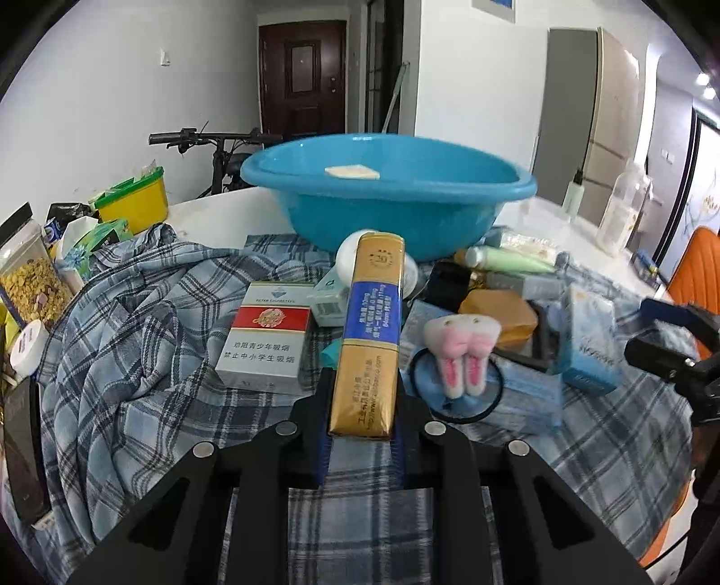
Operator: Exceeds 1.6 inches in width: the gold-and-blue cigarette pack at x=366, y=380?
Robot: nope
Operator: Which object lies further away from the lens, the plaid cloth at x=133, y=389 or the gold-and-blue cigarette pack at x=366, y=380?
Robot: the plaid cloth
